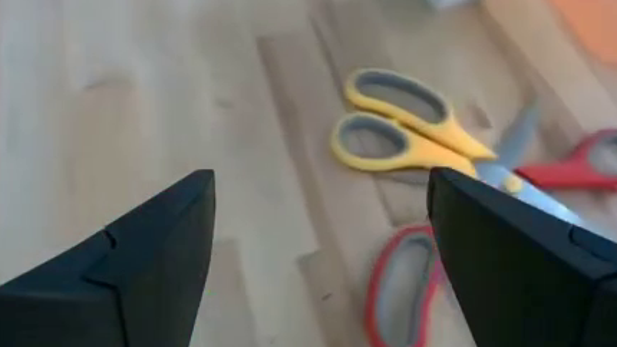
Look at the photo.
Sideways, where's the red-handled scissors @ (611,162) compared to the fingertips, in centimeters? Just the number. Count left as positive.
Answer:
-19.0
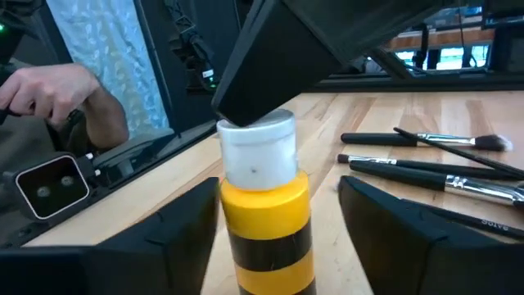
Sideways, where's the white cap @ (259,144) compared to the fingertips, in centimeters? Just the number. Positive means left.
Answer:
1.1
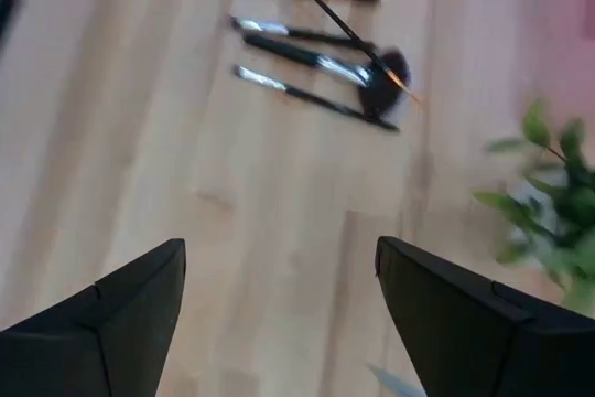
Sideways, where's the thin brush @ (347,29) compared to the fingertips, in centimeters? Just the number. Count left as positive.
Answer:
-7.1
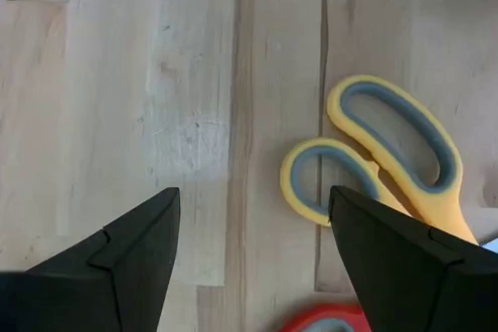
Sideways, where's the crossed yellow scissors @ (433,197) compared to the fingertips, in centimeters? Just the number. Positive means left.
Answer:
-8.0
